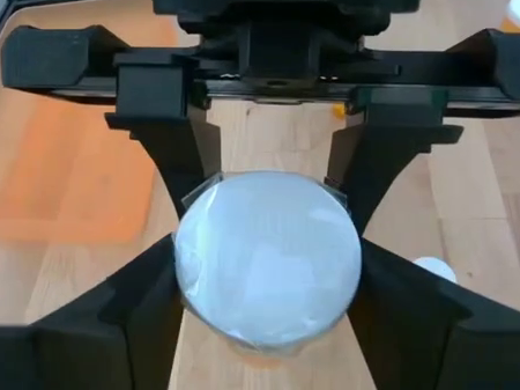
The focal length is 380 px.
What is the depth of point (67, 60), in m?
0.11
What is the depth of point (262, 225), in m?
0.09
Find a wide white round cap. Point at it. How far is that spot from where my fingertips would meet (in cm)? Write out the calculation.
Where the fingertips would meet: at (264, 251), depth ≈ 11.0 cm
Wide white round cap: at (268, 241), depth ≈ 8.8 cm
Forward = object depth - fingertip depth = 8.8 - 11.0 = -2.2 cm
Right of the fingertips ≈ -0.1 cm
Down from the fingertips ≈ -0.6 cm
Straight-line distance = √(forward² + right² + down²) = √((-2.2)² + (-0.1)² + (-0.6)²) = 2.3 cm
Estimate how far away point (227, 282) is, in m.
0.09
